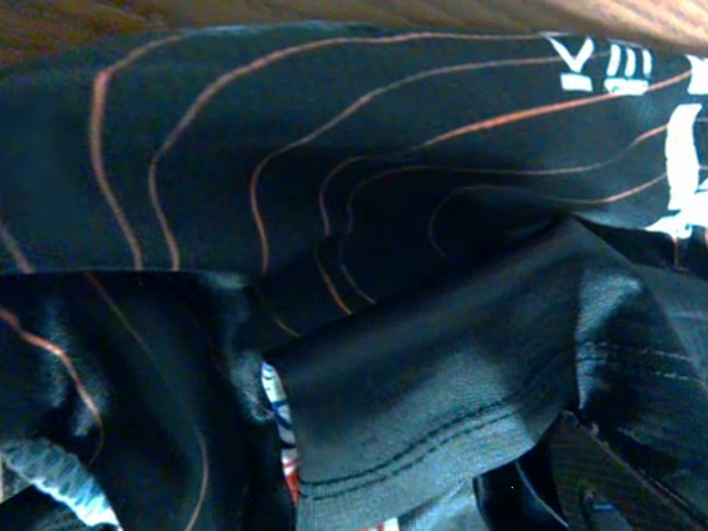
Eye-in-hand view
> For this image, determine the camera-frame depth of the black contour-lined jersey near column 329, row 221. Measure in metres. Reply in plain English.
The estimated depth of the black contour-lined jersey near column 329, row 221 from the camera is 0.090 metres.
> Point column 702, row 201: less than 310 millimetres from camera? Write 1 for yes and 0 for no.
1
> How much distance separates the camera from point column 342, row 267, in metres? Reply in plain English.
The distance from the camera to point column 342, row 267 is 0.091 metres.
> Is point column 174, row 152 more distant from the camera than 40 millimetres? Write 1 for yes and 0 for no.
1
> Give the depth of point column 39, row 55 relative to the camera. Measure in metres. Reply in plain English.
Relative to the camera, point column 39, row 55 sits at a depth of 0.065 metres.
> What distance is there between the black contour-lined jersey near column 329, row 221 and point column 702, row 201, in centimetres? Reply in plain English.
The distance from the black contour-lined jersey near column 329, row 221 to point column 702, row 201 is 11.3 centimetres.
